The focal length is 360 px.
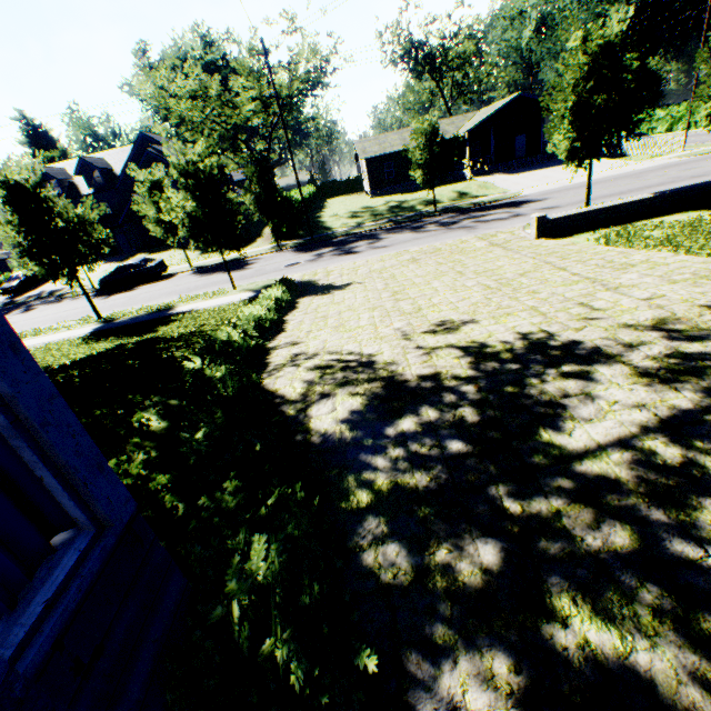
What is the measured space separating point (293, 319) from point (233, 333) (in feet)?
8.81

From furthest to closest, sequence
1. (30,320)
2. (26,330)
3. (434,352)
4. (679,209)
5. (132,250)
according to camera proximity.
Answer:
(132,250), (30,320), (26,330), (679,209), (434,352)

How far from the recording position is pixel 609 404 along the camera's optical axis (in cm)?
409

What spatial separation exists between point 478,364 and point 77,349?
14.1 m

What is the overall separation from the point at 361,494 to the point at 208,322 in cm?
977

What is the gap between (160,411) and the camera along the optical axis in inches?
223

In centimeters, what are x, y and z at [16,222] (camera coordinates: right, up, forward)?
(-1412, 552, 1479)

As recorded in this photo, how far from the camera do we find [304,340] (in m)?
8.22

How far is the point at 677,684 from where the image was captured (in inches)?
80.0

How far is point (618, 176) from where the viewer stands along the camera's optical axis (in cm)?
2434

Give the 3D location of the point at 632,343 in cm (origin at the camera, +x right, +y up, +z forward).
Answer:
(393, 17, 505)

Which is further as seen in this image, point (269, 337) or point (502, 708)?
point (269, 337)

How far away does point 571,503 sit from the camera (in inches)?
123

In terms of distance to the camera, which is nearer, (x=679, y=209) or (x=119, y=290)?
(x=679, y=209)

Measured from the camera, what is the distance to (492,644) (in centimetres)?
237

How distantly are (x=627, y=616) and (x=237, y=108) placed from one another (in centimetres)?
3237

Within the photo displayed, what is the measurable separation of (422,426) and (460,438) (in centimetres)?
50

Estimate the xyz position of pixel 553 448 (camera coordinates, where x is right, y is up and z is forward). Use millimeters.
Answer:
(2067, -967, 3705)

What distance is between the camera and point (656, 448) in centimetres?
345

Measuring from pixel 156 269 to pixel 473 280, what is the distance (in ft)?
77.8

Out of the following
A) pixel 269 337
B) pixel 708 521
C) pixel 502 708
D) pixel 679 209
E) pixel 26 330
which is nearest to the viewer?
pixel 502 708

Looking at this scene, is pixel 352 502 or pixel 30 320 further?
pixel 30 320

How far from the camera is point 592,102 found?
544 inches
